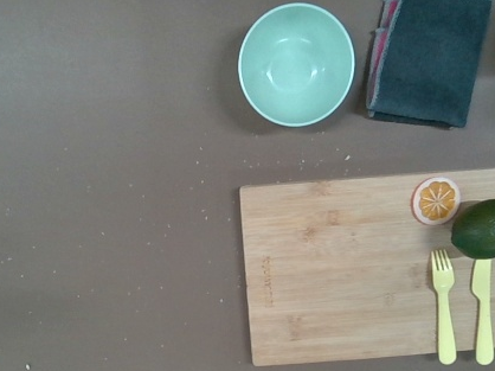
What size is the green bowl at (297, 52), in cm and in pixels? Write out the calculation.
True size ≈ 12.2 cm
Edges: (253, 107), (339, 21)
Size in pixels = √((339 − 253)² + (107 − 21)²) = 122 px
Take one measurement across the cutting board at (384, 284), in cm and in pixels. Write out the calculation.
True size ≈ 23.5 cm
Edges: (377, 177), (390, 356)
Size in pixels = √((390 − 377)² + (356 − 177)²) = 179 px
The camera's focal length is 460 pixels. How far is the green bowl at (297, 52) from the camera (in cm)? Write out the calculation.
Depth = focal length × true size ÷ size in pixels = 460 × 12.2 ÷ 122 = 46.0 cm
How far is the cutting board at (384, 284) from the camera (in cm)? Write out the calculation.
Depth = focal length × true size ÷ size in pixels = 460 × 23.5 ÷ 179 = 60.4 cm
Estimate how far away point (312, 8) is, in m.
0.461
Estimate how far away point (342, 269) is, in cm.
56.9
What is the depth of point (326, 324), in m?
0.589
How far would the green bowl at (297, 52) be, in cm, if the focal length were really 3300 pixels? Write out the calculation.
Depth = focal length × true size ÷ size in pixels = 3300 × 12.2 ÷ 122 = 330.0 cm
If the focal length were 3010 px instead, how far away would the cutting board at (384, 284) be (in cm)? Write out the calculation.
Depth = focal length × true size ÷ size in pixels = 3010 × 23.5 ÷ 179 = 395.2 cm
